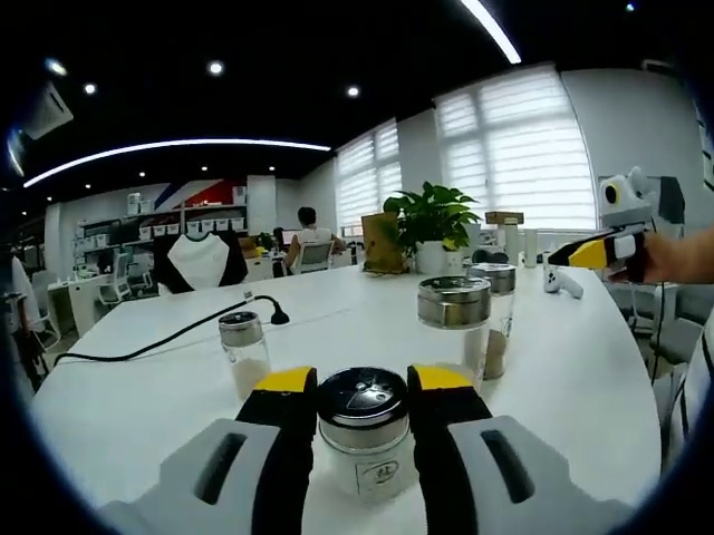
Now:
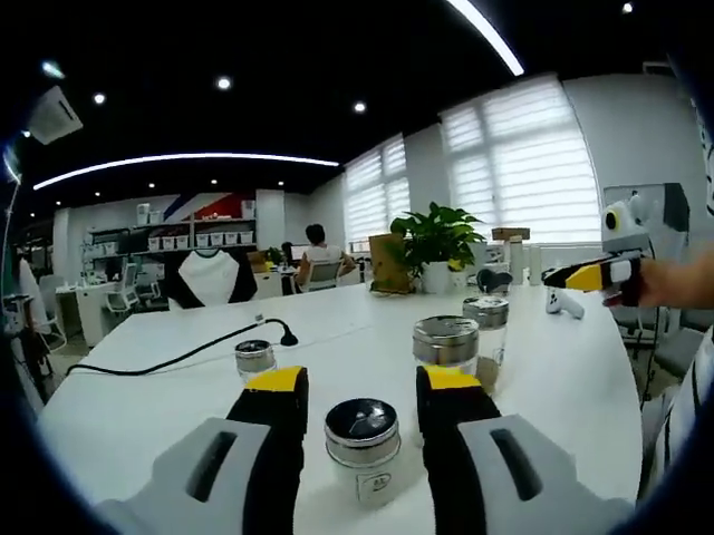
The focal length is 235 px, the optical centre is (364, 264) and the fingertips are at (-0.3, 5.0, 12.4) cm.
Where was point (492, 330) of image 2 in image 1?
[499, 296]
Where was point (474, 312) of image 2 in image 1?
[480, 275]
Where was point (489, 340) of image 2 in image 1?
[496, 307]
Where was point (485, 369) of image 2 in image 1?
[493, 341]
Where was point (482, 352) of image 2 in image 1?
[492, 318]
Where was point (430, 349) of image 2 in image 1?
[437, 308]
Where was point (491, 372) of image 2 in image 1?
[499, 344]
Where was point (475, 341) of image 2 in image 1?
[489, 300]
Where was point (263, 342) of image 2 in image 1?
[249, 313]
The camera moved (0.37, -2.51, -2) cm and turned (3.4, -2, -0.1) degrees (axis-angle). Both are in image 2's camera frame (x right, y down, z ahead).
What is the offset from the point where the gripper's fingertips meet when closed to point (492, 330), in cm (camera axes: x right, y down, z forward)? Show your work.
Same point in image 1: (499, 296)
Lens distortion: too large to triangulate
Depth by eye ~ 20.9 cm
Right of the camera ~ 13.1 cm
Down from the camera ~ 6.7 cm
Offset = (right, down, depth) - fingertips = (13.1, 6.7, 20.9) - (-0.3, 5.0, 12.4) = (13.4, 1.7, 8.5) cm
Would the fingertips close on that exact spot? no
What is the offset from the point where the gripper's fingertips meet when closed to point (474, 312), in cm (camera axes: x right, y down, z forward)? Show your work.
Same point in image 1: (480, 275)
Lens distortion: too large to triangulate
Depth by eye ~ 22.1 cm
Right of the camera ~ 11.4 cm
Down from the camera ~ 4.9 cm
Offset = (right, down, depth) - fingertips = (11.4, 4.9, 22.1) - (-0.3, 5.0, 12.4) = (11.7, -0.1, 9.7) cm
Would the fingertips close on that exact spot? no
